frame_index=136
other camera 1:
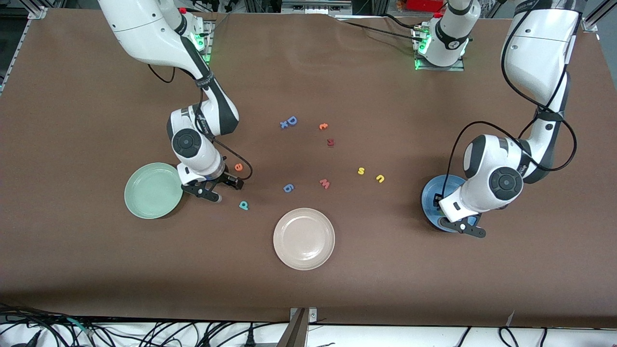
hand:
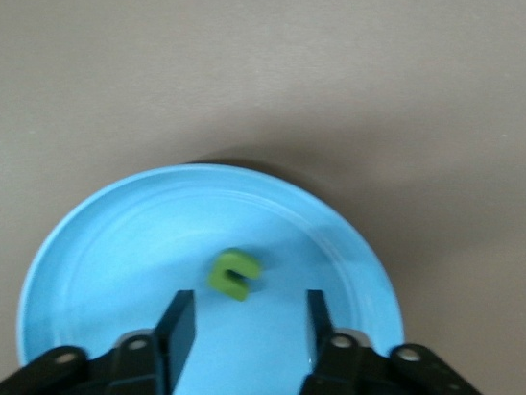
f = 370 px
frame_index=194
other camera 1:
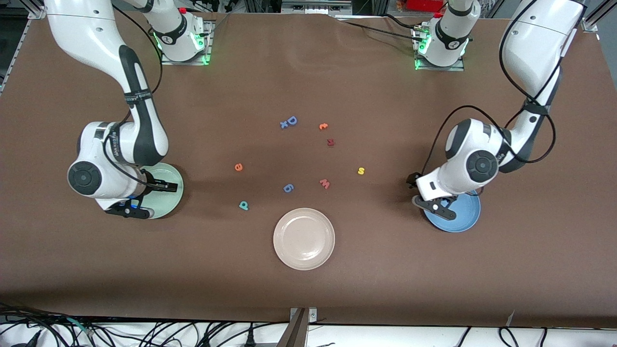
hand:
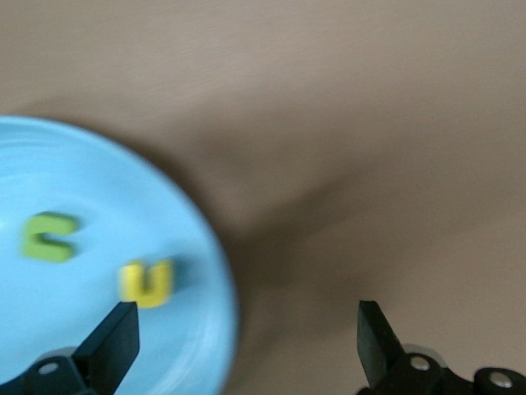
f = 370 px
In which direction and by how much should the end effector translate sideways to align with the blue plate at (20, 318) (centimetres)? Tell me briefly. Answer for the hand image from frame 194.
That's 12.2 cm to the left.
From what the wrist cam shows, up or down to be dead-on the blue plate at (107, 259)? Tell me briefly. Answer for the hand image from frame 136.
Should be up.
